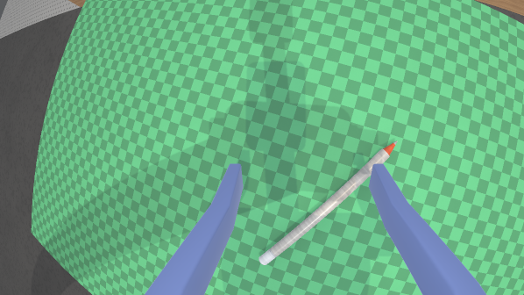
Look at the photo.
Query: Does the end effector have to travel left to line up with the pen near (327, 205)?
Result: No.
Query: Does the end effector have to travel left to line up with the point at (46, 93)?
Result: Yes.
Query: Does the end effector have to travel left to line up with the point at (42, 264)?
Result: Yes.
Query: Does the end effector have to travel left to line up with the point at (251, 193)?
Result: Yes.
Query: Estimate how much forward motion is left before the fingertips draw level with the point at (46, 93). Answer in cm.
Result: 12.7 centimeters.
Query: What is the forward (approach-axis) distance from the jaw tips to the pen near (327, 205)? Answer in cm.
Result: 2.1 centimeters.
